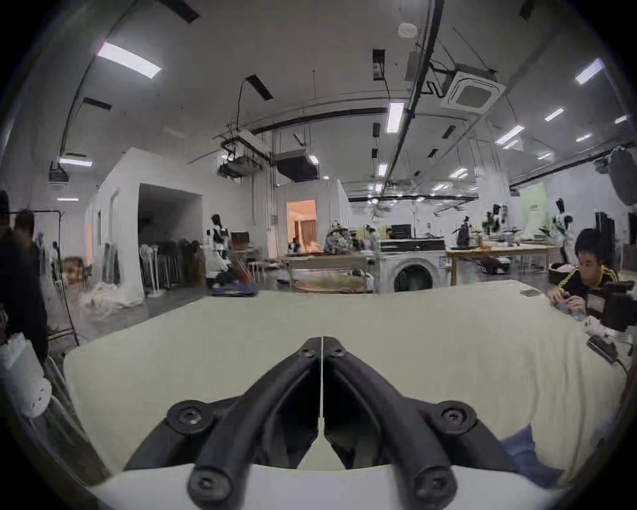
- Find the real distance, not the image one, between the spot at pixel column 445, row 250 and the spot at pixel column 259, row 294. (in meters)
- 1.478 m
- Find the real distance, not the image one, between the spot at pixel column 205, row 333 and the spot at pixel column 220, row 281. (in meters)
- 3.228 m
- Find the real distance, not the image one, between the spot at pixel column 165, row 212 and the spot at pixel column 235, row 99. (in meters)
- 4.071 m
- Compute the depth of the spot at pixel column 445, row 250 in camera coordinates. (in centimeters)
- 136.0 cm
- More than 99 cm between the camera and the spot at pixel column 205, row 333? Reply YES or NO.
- NO
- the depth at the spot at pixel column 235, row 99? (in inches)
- 152.9 in
